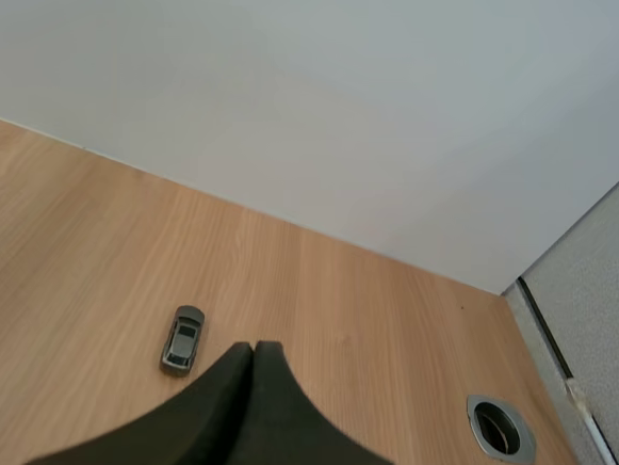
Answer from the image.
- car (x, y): column 183, row 339
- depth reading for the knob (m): not in the image
